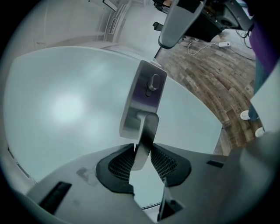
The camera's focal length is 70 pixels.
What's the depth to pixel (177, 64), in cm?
153.2 cm

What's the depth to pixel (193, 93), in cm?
95.3 cm

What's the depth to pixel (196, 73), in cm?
94.3 cm

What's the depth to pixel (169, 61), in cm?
194.5 cm

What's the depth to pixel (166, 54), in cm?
236.6 cm

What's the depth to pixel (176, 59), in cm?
163.4 cm

